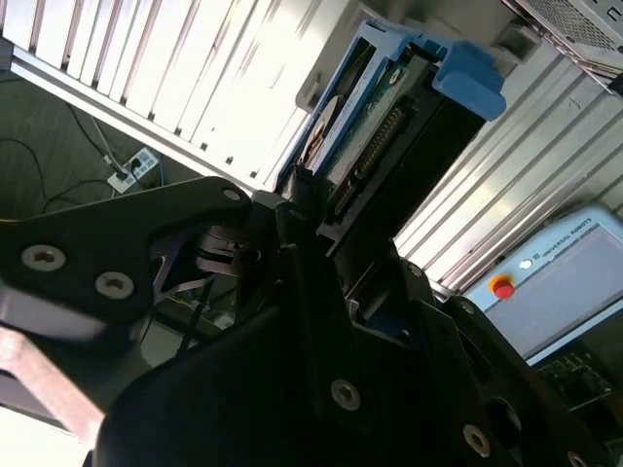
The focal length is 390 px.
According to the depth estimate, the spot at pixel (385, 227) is 124 millimetres from the camera.
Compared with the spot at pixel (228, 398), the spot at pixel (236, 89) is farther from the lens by 439 millimetres.
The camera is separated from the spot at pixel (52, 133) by 1425 millimetres.
